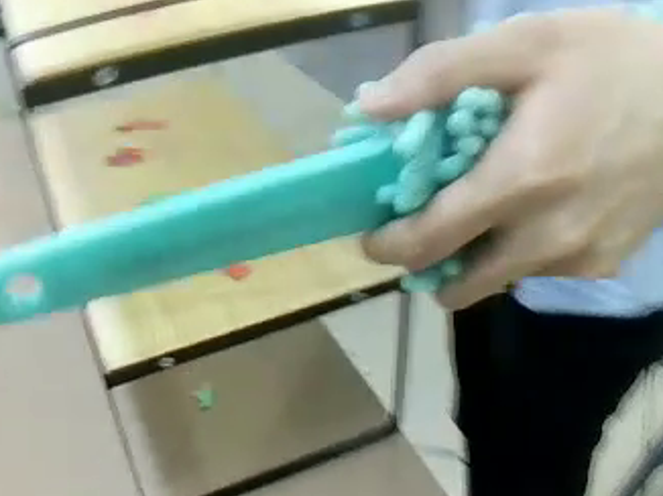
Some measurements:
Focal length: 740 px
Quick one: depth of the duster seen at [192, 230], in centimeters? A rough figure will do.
About 23 centimeters.

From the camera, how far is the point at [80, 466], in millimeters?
It's about 545 millimeters away.

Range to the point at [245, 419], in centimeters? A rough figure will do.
58 centimeters from the camera.

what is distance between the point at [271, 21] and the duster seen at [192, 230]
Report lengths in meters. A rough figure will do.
Around 0.15 meters.

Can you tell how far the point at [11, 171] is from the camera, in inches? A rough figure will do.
About 37 inches.

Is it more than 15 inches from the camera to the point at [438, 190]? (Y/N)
N

